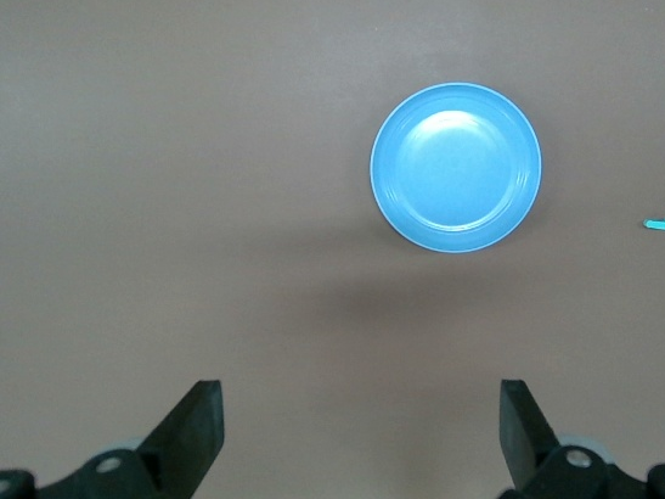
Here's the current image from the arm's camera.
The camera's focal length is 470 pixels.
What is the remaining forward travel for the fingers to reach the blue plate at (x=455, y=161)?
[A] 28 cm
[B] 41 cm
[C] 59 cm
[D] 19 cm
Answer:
[B] 41 cm
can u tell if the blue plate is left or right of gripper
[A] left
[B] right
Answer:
[B] right
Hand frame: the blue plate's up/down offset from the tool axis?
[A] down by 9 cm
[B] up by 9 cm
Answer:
[B] up by 9 cm
